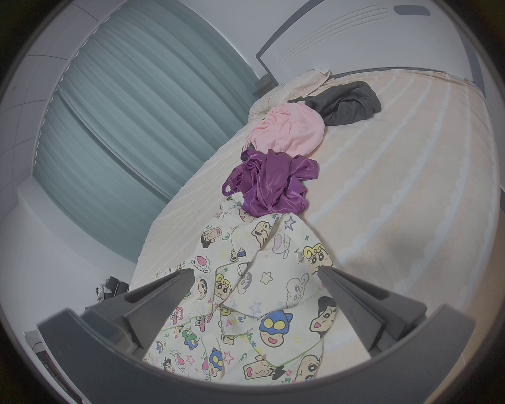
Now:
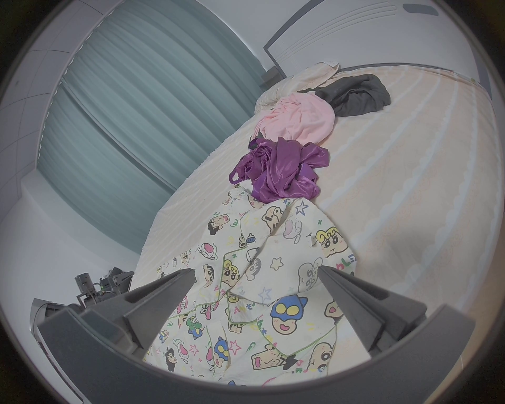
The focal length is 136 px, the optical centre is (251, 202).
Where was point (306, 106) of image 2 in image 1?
[296, 116]
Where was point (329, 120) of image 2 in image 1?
[318, 130]
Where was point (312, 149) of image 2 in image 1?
[301, 162]
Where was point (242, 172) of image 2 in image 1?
[233, 184]
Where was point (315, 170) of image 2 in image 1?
[304, 183]
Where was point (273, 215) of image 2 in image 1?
[262, 230]
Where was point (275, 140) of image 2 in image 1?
[265, 152]
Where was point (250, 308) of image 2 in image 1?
[241, 320]
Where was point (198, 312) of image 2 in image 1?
[193, 324]
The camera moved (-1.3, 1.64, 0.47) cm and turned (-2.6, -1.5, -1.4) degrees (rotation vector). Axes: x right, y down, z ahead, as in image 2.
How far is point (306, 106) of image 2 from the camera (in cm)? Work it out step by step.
Same point in image 1: (296, 116)
Lens distortion: too large to triangulate
Estimated depth ≈ 30.2 cm
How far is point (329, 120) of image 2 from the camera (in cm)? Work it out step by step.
Same point in image 1: (318, 130)
Lens distortion: too large to triangulate
Estimated depth ≈ 28.6 cm
